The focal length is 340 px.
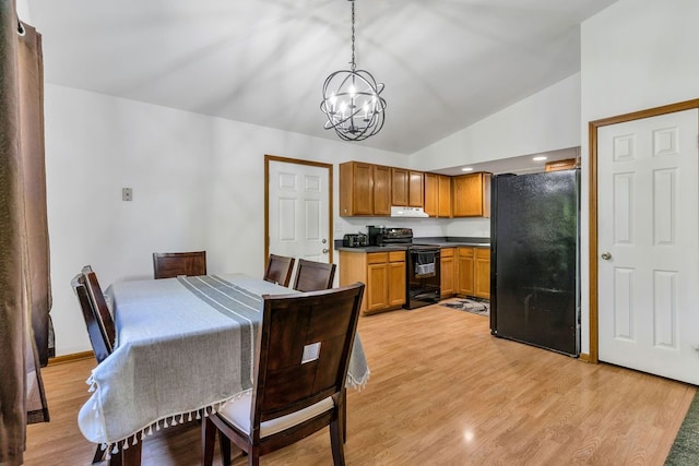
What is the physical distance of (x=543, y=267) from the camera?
3.20m

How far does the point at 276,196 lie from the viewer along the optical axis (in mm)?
4086

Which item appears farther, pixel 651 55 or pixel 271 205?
pixel 271 205

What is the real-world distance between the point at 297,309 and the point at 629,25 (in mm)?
3527

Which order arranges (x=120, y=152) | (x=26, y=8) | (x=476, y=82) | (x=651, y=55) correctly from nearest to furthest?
(x=26, y=8) → (x=651, y=55) → (x=120, y=152) → (x=476, y=82)

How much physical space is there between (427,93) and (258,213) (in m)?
2.37

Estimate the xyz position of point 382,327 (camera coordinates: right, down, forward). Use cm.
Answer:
(38, 108, 387)

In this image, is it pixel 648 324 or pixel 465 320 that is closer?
pixel 648 324

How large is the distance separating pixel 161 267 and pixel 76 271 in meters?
0.72

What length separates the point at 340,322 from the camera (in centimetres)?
127

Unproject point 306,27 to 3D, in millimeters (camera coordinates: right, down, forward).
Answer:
(-335, -1593, 2635)

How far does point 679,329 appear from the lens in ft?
8.26

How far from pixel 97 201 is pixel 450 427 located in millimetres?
3325

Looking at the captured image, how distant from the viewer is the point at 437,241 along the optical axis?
20.0 ft

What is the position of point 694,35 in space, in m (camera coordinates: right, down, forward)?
(2.51, -1.44, 2.47)

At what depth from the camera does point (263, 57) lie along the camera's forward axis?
113 inches

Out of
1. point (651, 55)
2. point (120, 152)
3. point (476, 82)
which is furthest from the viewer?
point (476, 82)

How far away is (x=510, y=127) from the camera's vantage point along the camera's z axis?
4.38m

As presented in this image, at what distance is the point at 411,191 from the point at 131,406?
4535 mm

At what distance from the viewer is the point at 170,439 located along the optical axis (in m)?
1.90

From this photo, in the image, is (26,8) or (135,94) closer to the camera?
(26,8)

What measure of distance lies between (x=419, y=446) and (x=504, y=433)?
0.51 m

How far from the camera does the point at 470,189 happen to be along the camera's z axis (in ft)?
18.4
